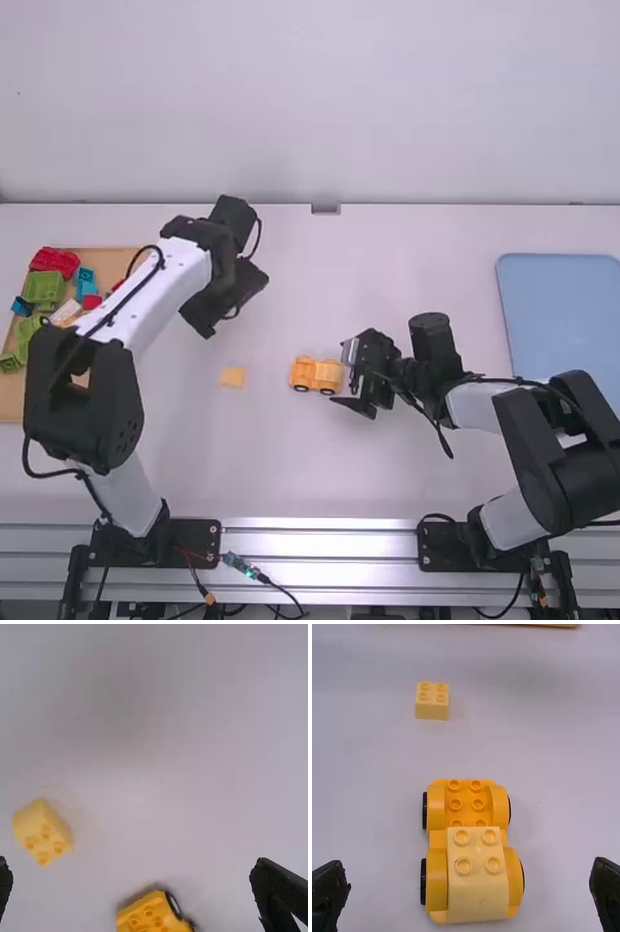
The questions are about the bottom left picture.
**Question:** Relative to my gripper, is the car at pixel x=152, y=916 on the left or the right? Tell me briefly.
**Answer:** Right, that's it.

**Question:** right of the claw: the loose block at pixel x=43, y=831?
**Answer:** nope

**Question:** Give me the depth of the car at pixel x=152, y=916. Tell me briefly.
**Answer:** 22.6 centimetres or so.

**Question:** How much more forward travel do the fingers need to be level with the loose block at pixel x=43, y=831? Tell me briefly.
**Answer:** Still 9.0 centimetres.

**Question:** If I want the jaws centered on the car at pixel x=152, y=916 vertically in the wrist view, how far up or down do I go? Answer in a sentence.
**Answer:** Jog 13.8 centimetres down.

